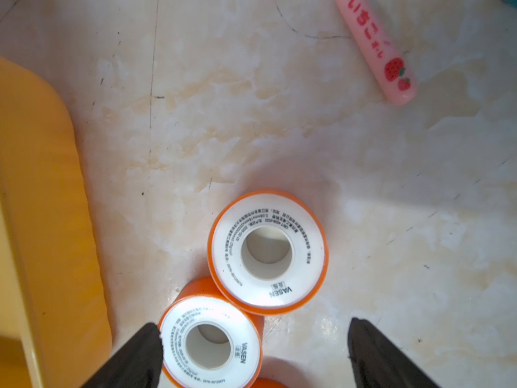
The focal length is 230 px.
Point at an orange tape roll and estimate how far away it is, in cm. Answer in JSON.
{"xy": [211, 335], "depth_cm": 17.7}
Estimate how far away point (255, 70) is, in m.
0.150
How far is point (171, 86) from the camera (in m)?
0.157
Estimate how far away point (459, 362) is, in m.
0.160
